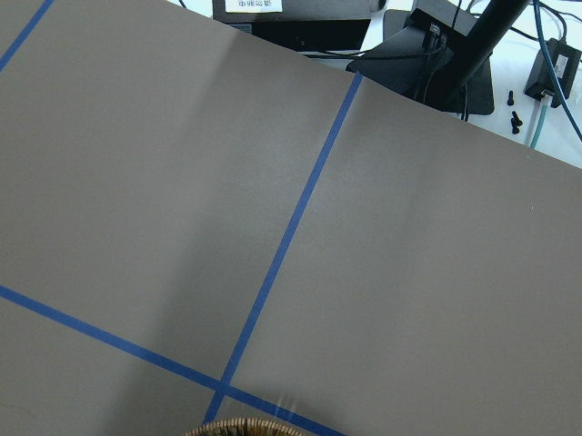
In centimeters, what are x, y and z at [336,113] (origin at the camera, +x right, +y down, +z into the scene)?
(5.6, -12.7, 51.8)

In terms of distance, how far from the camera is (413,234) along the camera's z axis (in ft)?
1.588

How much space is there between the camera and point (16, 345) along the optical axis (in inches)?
16.43

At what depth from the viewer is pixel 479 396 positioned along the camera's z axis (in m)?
0.440

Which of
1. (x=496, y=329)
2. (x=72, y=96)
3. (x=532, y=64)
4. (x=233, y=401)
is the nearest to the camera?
(x=233, y=401)

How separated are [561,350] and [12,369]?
0.575 metres

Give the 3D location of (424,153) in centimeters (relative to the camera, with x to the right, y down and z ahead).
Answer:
(16.3, -7.8, 51.4)

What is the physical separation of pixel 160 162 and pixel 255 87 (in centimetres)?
14.8

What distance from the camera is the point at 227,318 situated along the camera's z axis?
1.449 feet

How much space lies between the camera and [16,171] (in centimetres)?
46.6

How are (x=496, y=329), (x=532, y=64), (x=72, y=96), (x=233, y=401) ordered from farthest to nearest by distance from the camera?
(x=532, y=64)
(x=72, y=96)
(x=496, y=329)
(x=233, y=401)

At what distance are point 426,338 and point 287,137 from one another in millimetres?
276

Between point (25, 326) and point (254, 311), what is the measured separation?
0.231 m

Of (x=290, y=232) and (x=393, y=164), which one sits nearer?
(x=290, y=232)

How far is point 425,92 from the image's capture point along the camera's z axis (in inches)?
23.98

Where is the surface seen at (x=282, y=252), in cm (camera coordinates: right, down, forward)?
(-1.0, 4.1, 46.5)

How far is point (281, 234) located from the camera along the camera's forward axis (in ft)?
1.546

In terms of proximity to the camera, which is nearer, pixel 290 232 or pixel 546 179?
pixel 290 232

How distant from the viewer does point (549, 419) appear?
0.439 m

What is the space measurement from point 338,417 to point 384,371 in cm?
6.6

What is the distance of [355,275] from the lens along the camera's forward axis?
18.32 inches

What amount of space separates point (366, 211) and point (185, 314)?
0.758ft

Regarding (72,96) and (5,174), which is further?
(72,96)
